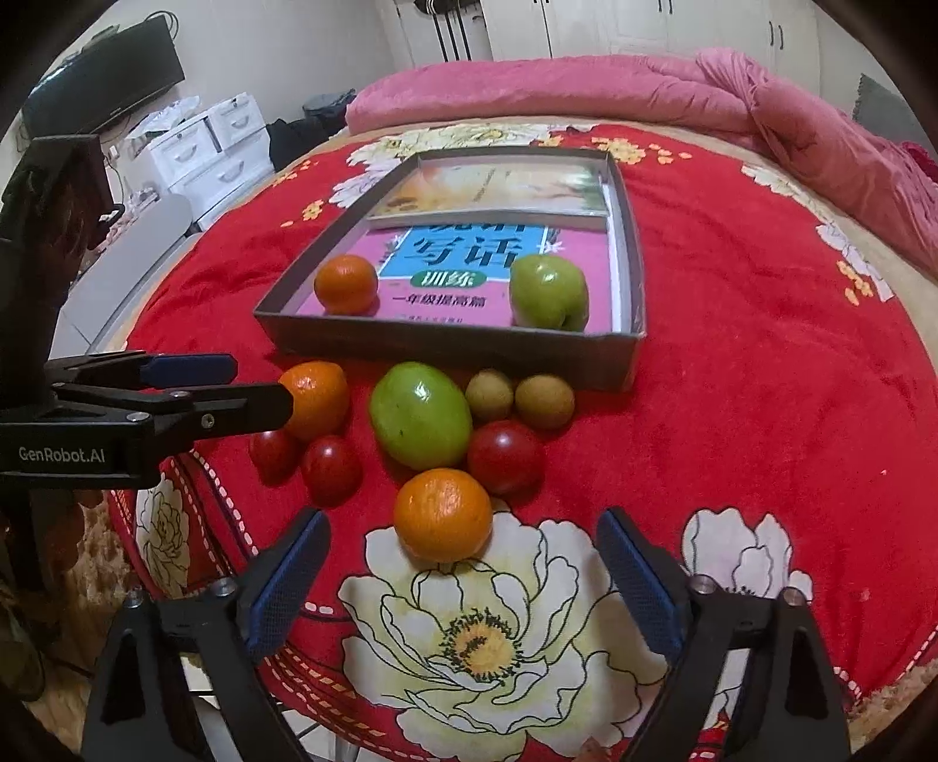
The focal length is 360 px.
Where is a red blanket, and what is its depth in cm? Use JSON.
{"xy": [770, 445], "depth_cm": 12.3}
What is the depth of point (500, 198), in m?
0.268
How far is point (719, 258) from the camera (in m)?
0.198
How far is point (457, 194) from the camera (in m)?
0.285
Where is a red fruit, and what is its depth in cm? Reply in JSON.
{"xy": [506, 453], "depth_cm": 13.9}
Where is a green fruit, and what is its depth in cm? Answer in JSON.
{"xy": [421, 419], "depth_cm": 14.3}
